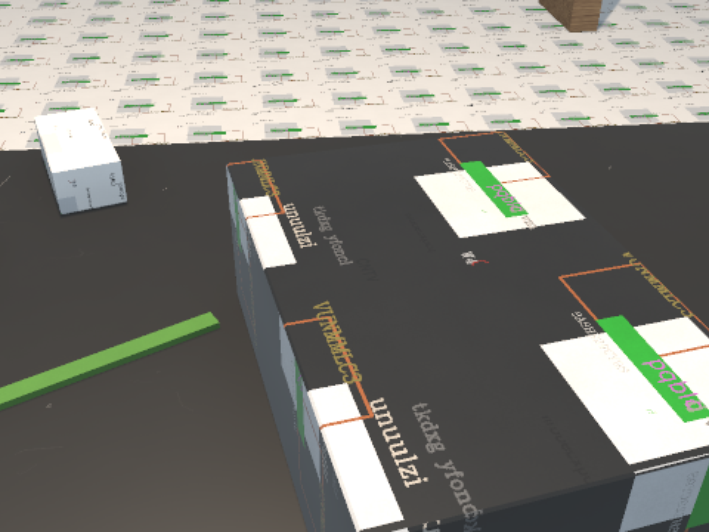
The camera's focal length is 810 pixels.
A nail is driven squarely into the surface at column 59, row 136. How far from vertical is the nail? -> 0°
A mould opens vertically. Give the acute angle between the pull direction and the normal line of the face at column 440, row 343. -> 0°
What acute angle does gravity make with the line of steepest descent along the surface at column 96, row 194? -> 0°
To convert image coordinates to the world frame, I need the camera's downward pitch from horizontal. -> 34°
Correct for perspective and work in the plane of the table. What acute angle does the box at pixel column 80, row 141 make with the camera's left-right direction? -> 65°
